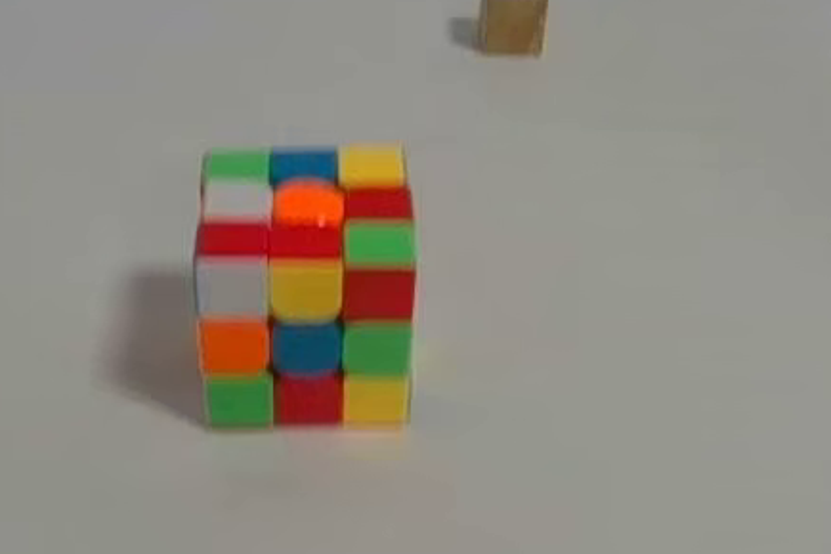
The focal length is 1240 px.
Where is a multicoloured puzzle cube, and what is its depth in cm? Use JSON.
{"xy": [304, 268], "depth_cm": 30.3}
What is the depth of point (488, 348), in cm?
36.8
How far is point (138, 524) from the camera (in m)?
0.313
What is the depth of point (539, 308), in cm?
38.3
